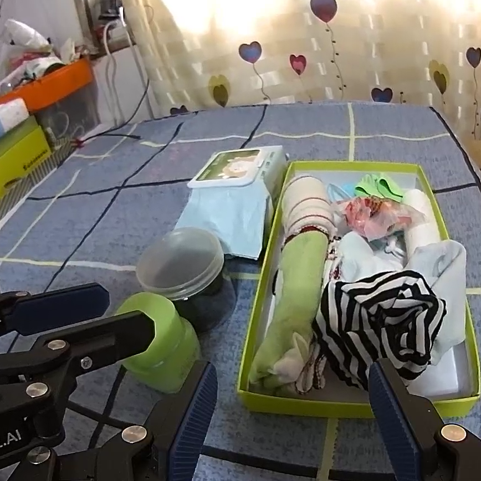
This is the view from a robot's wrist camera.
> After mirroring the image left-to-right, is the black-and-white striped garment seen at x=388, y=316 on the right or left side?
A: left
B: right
A: left
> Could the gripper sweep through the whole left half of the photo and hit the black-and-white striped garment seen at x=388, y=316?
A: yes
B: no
B: no
